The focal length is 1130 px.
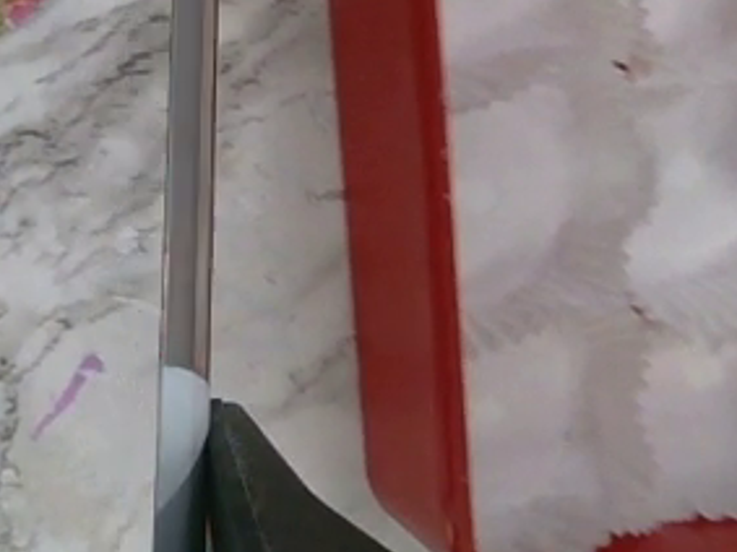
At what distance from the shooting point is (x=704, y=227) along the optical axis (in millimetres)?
330

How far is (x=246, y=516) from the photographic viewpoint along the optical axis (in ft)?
0.331

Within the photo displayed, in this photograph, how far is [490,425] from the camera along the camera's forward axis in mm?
314

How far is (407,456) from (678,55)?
0.126 m

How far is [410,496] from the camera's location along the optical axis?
280 mm

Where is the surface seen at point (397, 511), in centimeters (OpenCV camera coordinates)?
(0.6, 5.9, 29.1)

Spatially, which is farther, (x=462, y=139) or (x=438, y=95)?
(x=462, y=139)

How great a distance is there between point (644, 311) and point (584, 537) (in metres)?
0.060

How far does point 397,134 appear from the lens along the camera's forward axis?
258 millimetres

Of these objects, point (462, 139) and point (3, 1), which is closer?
point (3, 1)

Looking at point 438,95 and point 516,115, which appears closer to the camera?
point 438,95

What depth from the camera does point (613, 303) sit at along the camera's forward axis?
0.305m

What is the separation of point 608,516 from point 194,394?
20.3 cm

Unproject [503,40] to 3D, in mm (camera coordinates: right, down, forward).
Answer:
(32, -59, 297)

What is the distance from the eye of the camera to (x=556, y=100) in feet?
1.002

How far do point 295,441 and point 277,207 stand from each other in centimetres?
6.3

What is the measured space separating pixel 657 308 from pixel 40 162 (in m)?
0.161

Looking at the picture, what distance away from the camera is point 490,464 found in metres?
0.316

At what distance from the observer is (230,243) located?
288 mm

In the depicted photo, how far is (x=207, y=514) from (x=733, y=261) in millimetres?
238

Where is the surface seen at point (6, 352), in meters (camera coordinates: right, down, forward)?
(-0.091, 0.019, 0.272)
